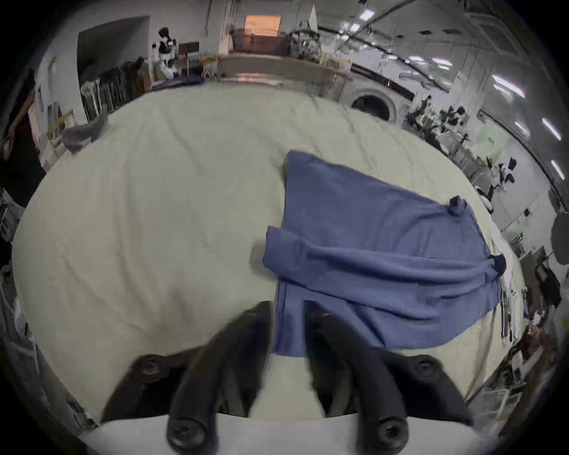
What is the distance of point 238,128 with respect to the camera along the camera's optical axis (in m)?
0.295

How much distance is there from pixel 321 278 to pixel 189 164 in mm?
236

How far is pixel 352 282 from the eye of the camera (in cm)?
16.4

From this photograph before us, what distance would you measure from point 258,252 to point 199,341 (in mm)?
104

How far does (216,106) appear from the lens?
1.162 ft

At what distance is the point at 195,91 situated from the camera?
1.428 feet

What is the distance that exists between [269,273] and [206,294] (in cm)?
6.4

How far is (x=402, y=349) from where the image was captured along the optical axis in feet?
0.437

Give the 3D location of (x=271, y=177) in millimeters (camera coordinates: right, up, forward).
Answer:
(-18, 71, 230)

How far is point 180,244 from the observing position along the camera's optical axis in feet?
0.505

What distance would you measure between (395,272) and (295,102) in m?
0.594

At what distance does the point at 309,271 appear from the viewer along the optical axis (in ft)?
0.505

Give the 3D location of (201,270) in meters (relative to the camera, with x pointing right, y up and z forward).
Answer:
(-0.079, -0.041, 0.146)

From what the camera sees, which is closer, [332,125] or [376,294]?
[376,294]

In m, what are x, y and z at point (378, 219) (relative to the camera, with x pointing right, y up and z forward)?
(0.140, 0.012, 0.228)

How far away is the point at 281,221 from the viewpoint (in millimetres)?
194

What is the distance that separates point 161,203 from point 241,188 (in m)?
0.106

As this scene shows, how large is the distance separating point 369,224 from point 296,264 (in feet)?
0.440

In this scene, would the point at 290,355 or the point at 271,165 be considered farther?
the point at 271,165

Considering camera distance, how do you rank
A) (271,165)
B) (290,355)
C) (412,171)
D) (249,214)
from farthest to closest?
(412,171) → (271,165) → (249,214) → (290,355)

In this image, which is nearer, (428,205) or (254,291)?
(254,291)

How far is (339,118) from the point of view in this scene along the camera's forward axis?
46.0 centimetres

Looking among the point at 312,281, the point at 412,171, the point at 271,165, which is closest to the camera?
the point at 312,281
